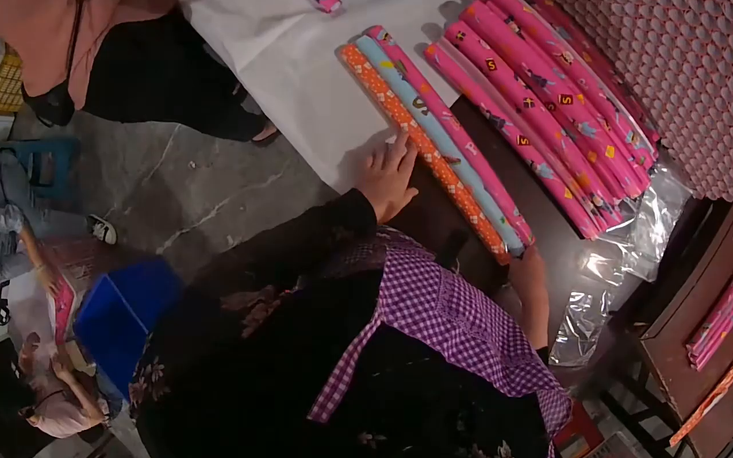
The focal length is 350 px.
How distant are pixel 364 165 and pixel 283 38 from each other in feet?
0.961

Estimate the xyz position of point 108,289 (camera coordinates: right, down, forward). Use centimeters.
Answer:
(-100.5, 25.4, 109.0)

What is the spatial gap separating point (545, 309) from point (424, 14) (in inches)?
21.81

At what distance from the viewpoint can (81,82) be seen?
1.399ft

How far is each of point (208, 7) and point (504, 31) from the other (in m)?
0.578

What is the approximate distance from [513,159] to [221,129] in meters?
0.846

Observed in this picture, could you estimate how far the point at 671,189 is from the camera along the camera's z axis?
0.537 m

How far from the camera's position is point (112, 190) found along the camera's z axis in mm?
1463

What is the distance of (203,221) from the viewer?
4.818 feet

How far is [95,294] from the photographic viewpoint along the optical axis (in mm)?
1126

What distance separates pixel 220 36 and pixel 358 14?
10.96 inches

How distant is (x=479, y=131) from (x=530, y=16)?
23.3cm

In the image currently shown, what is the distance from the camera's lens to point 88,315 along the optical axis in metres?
1.109

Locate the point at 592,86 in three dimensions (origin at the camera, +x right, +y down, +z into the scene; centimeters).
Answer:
(39.0, -24.2, 48.2)

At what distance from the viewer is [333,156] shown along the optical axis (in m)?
0.615

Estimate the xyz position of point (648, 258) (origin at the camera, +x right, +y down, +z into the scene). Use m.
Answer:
(0.603, 0.078, 0.581)

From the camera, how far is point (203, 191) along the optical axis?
144.1 centimetres

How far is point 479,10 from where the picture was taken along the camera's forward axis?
50.3 centimetres
